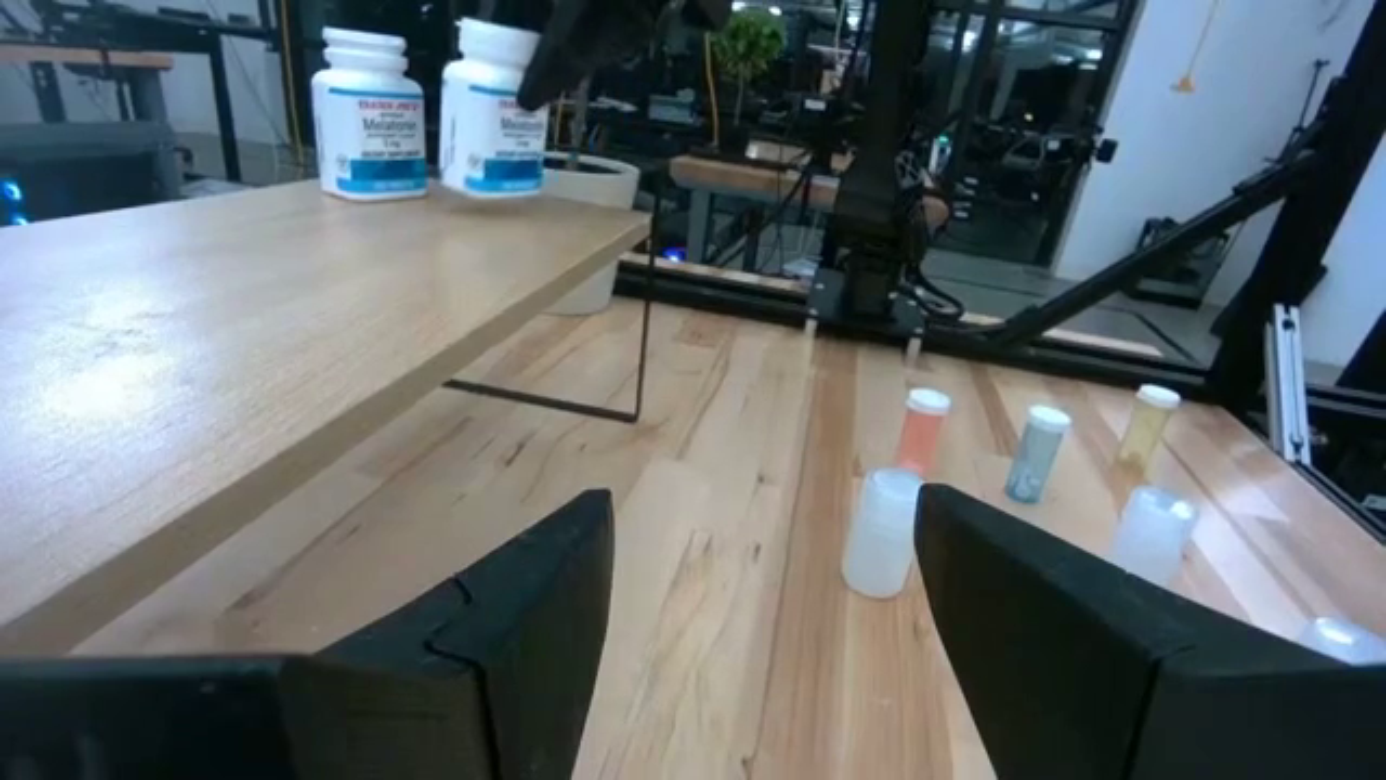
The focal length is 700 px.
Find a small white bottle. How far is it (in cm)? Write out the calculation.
Location: (369, 100)
Endpoints: (315, 116), (423, 111)
Span in the image = √((423 - 315)² + (116 - 111)²) = 108 px
True span ≈ 5.4 cm
Distance = focal length × true span / span in the image = 700 × 5.4 / 108 = 35.0 cm
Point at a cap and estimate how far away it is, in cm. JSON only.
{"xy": [925, 401], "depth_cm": 45.0}
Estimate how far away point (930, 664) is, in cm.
32.2
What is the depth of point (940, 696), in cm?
30.5
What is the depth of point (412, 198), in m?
0.406
